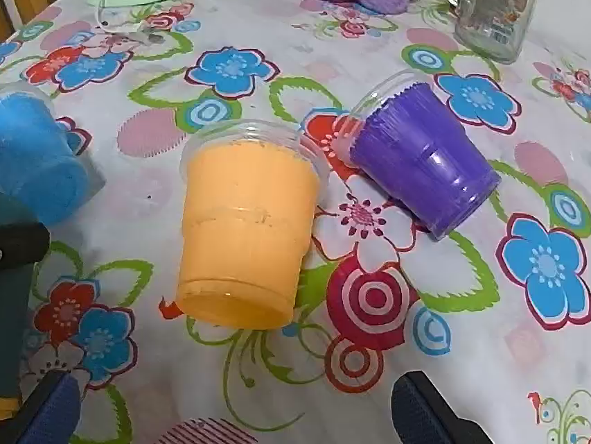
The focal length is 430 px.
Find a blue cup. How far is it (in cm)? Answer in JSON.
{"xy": [13, 143], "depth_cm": 22.0}
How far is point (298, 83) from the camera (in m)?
0.324
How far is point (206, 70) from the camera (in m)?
0.341
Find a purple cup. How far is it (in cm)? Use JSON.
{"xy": [402, 137], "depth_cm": 20.9}
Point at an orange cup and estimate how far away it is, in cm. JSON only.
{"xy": [256, 177], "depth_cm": 18.3}
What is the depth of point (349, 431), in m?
0.181
